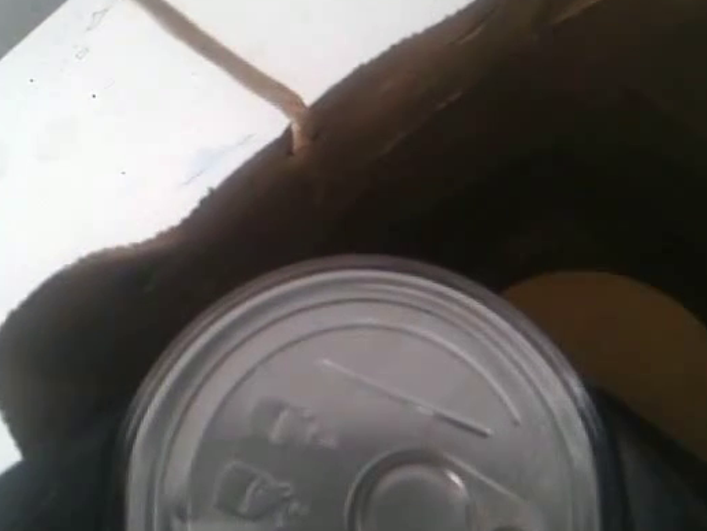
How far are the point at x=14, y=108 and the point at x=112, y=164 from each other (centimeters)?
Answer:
8.6 centimeters
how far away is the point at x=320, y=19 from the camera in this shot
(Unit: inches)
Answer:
17.9 inches
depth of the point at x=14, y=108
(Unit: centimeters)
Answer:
45.9 centimeters
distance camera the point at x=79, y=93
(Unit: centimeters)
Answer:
45.8 centimeters
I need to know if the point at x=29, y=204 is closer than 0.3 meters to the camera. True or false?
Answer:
false
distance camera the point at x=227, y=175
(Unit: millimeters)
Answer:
429 millimeters
